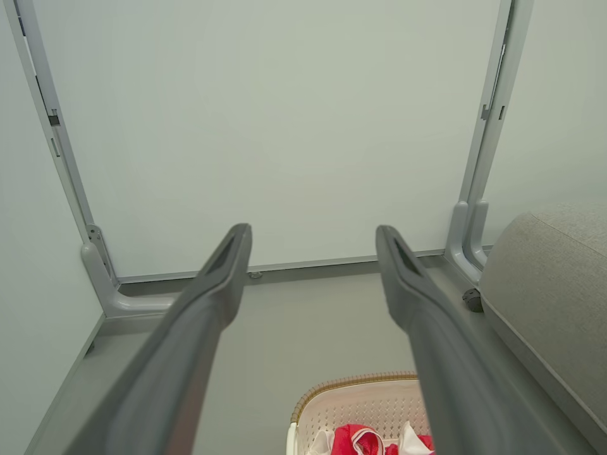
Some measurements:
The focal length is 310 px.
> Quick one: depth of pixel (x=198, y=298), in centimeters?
7.5
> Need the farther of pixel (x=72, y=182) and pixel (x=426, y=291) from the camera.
pixel (x=72, y=182)
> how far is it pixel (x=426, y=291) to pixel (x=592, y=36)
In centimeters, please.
104.3
